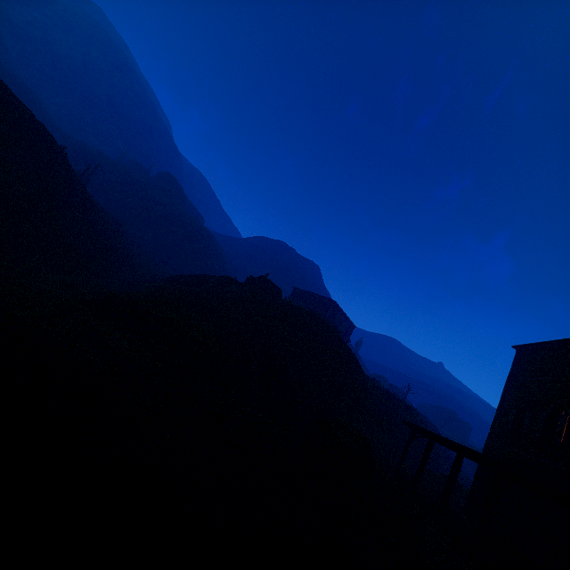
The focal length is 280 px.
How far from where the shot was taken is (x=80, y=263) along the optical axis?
22.8 meters

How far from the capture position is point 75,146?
52781 millimetres

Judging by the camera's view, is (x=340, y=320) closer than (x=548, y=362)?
No

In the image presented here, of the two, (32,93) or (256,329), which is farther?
(32,93)

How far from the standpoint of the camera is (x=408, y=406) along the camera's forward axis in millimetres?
31906

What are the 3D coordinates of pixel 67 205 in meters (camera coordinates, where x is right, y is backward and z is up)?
(-18.16, -23.77, 6.65)

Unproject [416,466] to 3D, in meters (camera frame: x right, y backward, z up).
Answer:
(11.49, -24.94, -15.86)

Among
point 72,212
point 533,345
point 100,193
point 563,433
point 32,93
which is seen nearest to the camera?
point 563,433

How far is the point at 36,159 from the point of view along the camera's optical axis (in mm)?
21203

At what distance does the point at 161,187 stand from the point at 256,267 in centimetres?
3081

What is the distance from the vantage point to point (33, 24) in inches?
2675

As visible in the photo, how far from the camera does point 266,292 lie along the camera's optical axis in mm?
30938

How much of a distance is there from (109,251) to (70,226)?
5.31m

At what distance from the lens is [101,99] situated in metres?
75.8

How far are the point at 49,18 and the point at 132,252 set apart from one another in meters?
85.9

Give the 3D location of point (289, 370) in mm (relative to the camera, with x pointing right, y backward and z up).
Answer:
(346, -20156, -6015)

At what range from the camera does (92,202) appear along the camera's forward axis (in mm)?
30594

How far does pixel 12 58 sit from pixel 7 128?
222 feet

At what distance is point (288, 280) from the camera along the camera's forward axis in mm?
79312

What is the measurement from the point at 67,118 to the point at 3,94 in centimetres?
5822

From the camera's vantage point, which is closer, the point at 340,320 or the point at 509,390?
the point at 509,390

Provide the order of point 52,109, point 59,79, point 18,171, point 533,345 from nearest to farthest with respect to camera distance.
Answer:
point 533,345, point 18,171, point 52,109, point 59,79

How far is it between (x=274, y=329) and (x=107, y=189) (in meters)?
45.8
